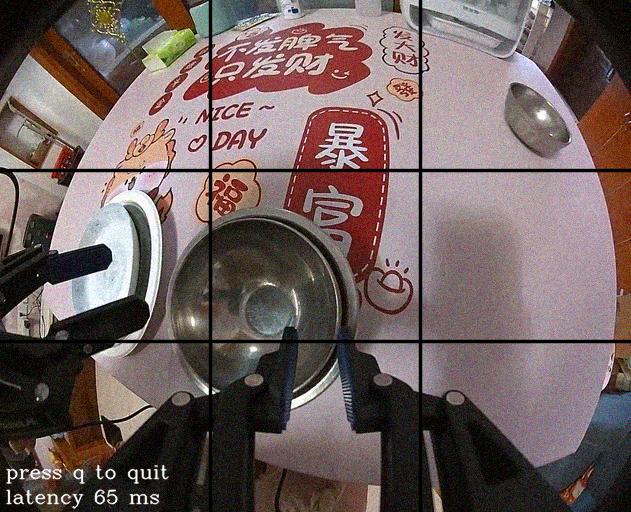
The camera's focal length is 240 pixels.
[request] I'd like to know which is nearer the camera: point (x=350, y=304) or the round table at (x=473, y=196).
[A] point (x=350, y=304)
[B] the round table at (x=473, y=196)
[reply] A
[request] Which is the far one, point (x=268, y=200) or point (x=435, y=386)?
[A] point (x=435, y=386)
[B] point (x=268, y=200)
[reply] B
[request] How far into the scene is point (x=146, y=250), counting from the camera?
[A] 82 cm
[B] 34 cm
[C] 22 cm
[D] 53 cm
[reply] C
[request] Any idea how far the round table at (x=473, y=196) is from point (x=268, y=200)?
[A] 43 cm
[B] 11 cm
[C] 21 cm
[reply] C
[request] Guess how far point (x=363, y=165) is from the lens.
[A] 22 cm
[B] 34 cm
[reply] A
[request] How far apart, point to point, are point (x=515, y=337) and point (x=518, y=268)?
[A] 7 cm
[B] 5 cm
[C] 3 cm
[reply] A
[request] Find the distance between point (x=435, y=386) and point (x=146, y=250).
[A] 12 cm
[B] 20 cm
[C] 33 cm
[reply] C
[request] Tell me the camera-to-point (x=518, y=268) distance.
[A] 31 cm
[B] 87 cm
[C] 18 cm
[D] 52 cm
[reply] C
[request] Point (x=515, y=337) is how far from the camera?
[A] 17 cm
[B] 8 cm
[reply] A
